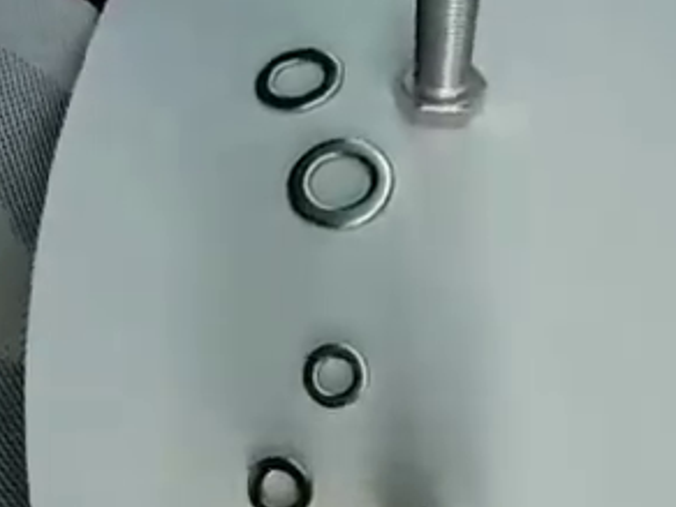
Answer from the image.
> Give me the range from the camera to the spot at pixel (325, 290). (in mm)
154
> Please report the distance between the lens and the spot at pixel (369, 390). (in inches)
5
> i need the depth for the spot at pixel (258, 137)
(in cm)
18
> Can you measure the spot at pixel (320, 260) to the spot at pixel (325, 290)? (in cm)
1
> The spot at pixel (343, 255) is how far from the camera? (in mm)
158
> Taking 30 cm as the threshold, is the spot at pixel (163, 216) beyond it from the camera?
nope
